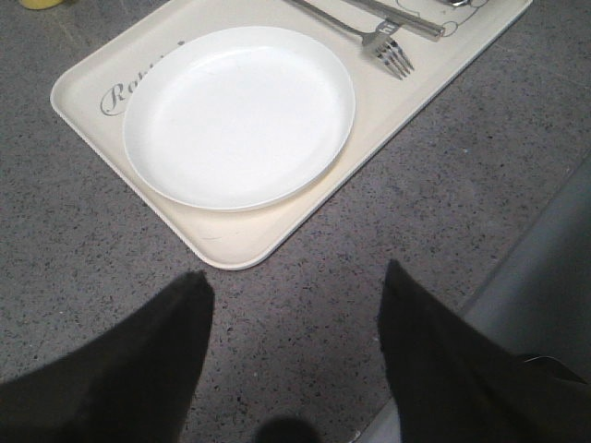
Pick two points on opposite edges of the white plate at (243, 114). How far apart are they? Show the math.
Actual size ≈ 18.2 cm
Edges: (125, 118), (353, 118)
Apparent size = 353 - 125 = 228 px
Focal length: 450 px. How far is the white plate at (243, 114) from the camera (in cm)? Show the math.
Depth = focal length * actual size / apparent size = 450 * 18.2 / 228 = 35.9 cm
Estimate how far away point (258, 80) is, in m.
0.391
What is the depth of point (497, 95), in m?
0.358
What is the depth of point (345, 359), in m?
0.274
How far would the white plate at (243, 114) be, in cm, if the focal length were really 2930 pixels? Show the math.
Depth = focal length * actual size / apparent size = 2930 * 18.2 / 228 = 233.9 cm
